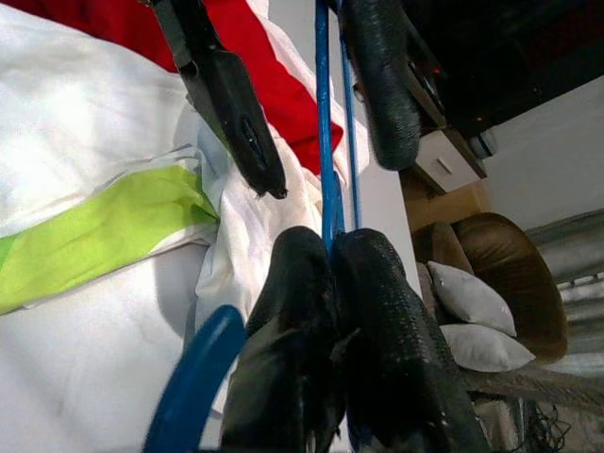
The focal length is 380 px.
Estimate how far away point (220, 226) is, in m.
0.283
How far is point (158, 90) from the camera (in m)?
0.269
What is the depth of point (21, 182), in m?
0.196
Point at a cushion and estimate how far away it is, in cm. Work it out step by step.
Position in the image: (483, 349)
Edge pixels: (487, 327), (487, 371)
Span in pixels = 371 - 327 = 44 px
Physical span ≈ 14.2 cm
Distance = focal length × physical span / span in pixels = 380 × 14.2 / 44 = 122.6 cm
